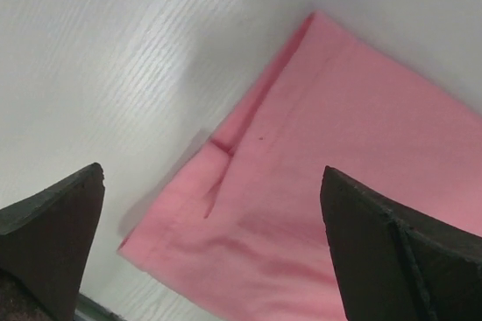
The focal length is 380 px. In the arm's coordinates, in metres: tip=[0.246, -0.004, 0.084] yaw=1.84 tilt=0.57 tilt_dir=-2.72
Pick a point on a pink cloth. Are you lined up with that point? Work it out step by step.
Pink cloth: pixel (339, 110)
Spot straight below the gripper: (223, 120)
Error right in the image ≈ 0.065 m
Error up in the image ≈ 0.009 m
Image right, in the arm's axes = (cos(yaw), sin(yaw)) = (cos(1.84), sin(1.84)) = (-0.266, 0.964)
Image up, in the arm's axes = (-sin(yaw), cos(yaw)) = (-0.964, -0.266)
Move = error right × image right + error up × image up = 0.065 × (-0.266, 0.964) + 0.009 × (-0.964, -0.266) = (-0.026, 0.060) m
Goal = tip + move = (0.246, -0.004) + (-0.026, 0.060) = (0.220, 0.056) m
Distance to move = √((-0.026)² + 0.060²) = 0.065 m
Lined up (within 0.02 m)? 0.065 ≥ 0.02, so no
